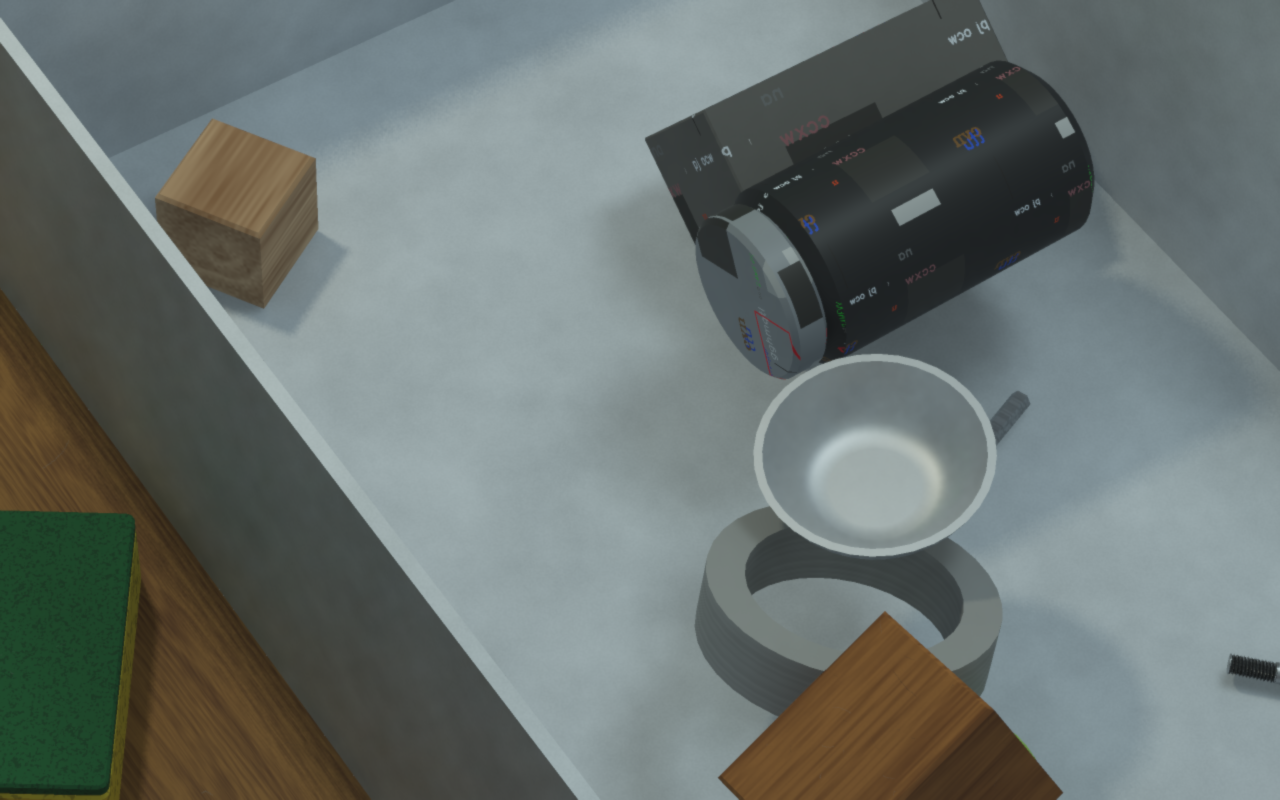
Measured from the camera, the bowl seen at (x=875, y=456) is 1.26 meters away.
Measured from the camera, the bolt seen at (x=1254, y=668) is 1.29 meters away.
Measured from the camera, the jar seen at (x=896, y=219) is 1.27 meters away.
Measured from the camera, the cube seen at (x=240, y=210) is 1.35 meters away.
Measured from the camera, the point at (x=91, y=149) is 1.20 meters away.
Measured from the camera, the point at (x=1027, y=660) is 1.30 meters away.
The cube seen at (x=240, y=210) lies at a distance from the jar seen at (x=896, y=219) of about 0.25 meters.
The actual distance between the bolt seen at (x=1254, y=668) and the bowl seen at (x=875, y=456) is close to 0.16 meters.
